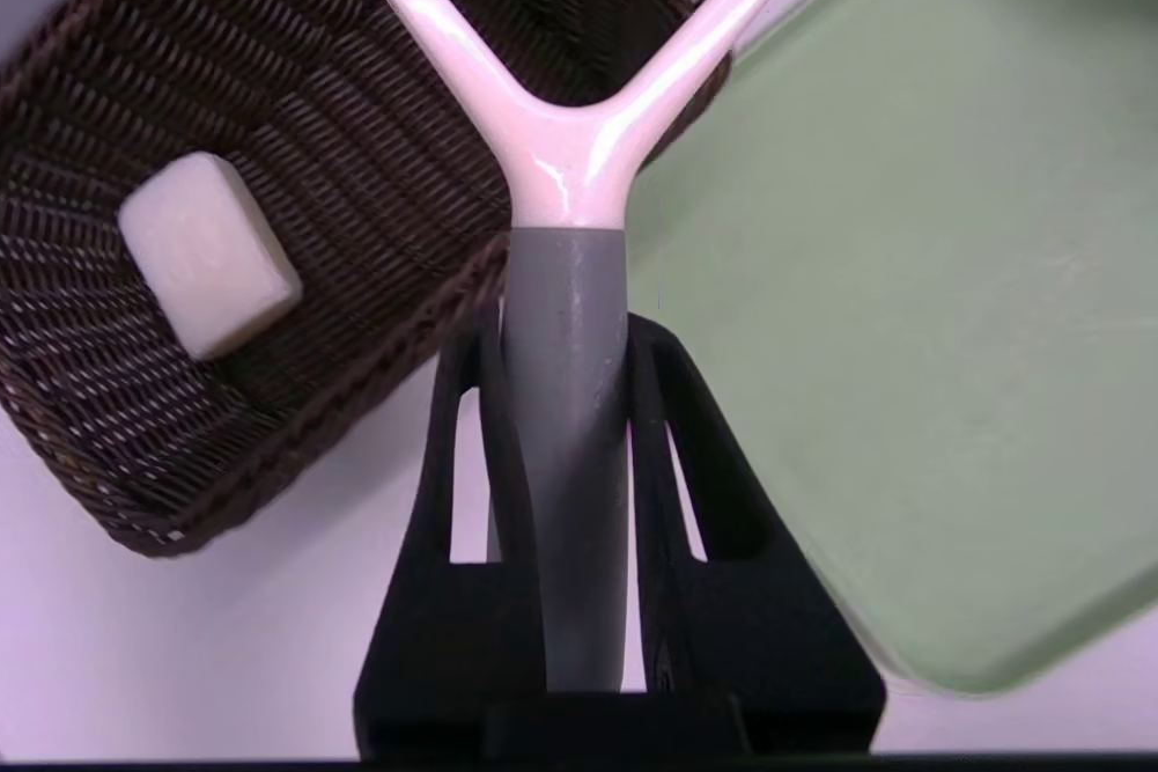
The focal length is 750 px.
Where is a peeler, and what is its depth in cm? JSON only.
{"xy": [569, 148], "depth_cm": 11.9}
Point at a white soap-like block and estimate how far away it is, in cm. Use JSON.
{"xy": [219, 272], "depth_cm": 34.1}
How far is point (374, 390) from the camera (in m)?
0.27
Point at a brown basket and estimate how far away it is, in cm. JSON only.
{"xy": [225, 46], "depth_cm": 33.5}
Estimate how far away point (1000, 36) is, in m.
0.30
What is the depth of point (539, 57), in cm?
34.4
